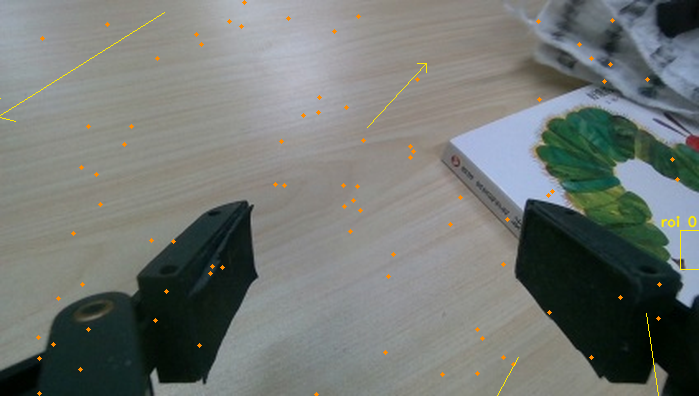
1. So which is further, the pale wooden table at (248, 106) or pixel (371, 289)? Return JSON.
{"answer": "pale wooden table at (248, 106)"}
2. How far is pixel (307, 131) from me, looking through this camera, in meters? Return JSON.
{"answer_m": 0.210}
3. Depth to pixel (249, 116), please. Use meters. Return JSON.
{"answer_m": 0.212}
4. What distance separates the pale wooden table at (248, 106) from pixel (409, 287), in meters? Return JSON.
{"answer_m": 0.143}
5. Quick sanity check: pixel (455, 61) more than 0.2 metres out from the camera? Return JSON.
{"answer": true}
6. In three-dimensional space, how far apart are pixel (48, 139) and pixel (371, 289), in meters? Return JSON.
{"answer_m": 0.183}
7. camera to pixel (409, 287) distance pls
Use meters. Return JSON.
{"answer_m": 0.157}
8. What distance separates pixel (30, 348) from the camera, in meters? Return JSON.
{"answer_m": 0.126}
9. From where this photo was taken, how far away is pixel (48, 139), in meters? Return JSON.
{"answer_m": 0.185}
